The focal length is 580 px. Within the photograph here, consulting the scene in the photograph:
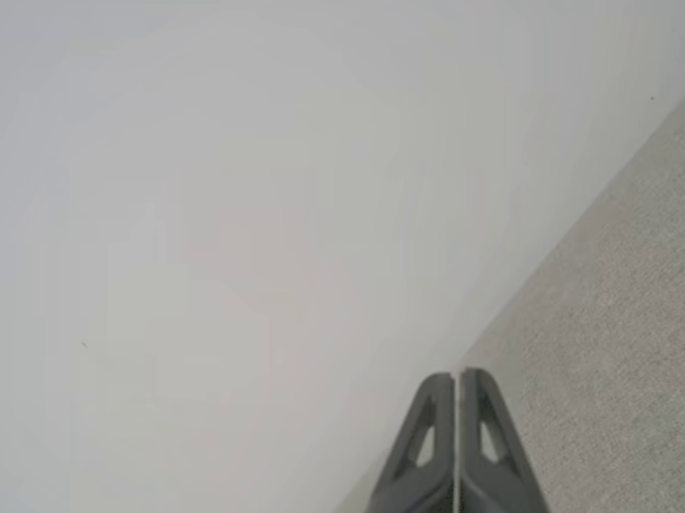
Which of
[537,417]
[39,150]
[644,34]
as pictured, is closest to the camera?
[537,417]

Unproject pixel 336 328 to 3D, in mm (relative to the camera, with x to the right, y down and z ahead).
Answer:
(-5, 78, 637)

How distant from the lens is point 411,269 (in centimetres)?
61.6

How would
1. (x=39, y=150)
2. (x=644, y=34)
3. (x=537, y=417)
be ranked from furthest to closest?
1. (x=39, y=150)
2. (x=644, y=34)
3. (x=537, y=417)

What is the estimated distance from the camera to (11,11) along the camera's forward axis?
0.566 meters

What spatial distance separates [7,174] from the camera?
0.623 meters

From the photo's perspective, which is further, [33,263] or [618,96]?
[33,263]

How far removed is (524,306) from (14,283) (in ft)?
1.717

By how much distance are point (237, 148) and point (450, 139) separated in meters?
0.203

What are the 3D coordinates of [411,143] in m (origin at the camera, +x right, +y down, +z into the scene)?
(0.068, -0.109, 0.572)

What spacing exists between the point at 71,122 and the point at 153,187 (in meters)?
0.091

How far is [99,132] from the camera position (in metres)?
0.599

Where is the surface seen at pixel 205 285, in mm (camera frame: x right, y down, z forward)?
(-136, 31, 629)

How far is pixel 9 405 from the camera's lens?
2.313ft

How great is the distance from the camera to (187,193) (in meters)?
0.600

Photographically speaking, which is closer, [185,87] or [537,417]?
[537,417]

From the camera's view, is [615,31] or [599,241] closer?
[599,241]

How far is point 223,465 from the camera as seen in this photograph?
0.716 metres

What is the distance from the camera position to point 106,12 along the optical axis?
560 millimetres

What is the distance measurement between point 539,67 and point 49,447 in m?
0.678

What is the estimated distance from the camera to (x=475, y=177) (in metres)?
0.578

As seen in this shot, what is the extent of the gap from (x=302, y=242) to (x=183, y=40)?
209mm

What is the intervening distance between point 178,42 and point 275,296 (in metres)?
0.252
